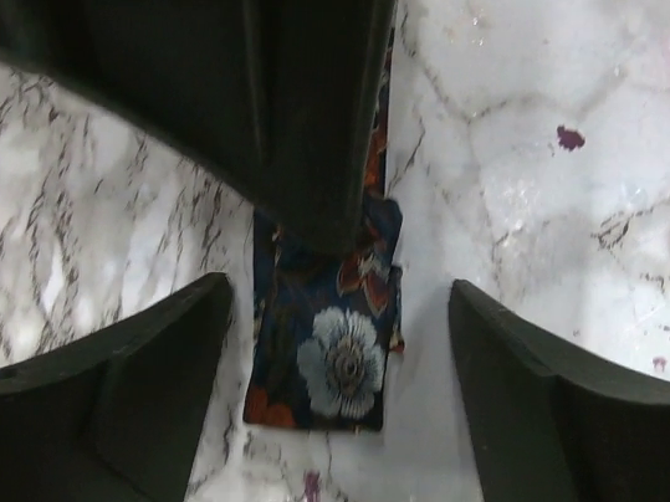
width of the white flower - 0.022 m.
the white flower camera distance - 0.121 m.
